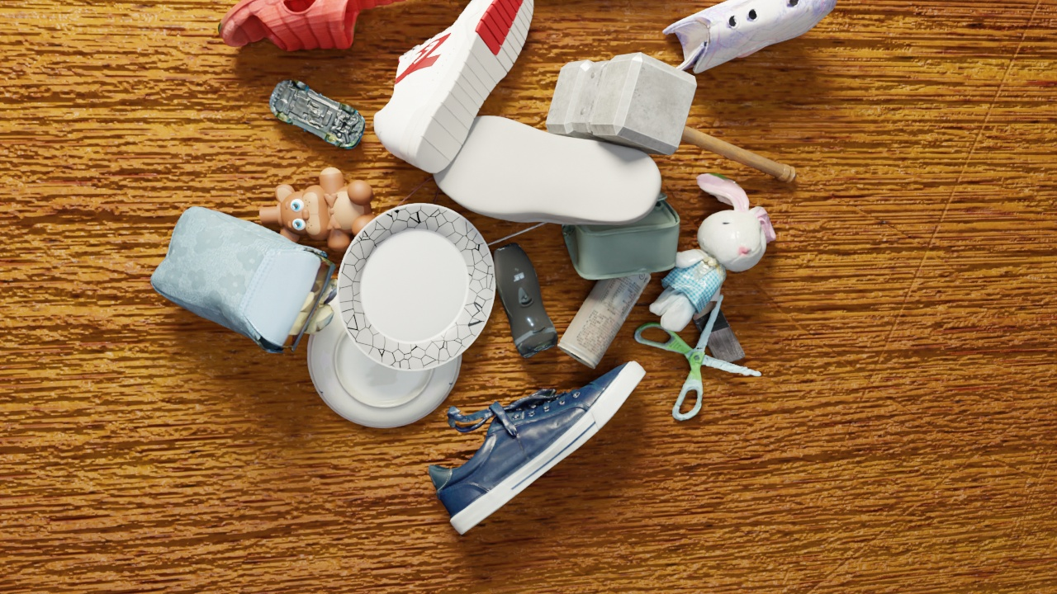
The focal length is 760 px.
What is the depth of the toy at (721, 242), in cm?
89.5
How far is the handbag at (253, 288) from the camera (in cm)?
81.8
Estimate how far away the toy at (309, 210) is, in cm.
84.4
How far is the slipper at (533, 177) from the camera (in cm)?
84.6
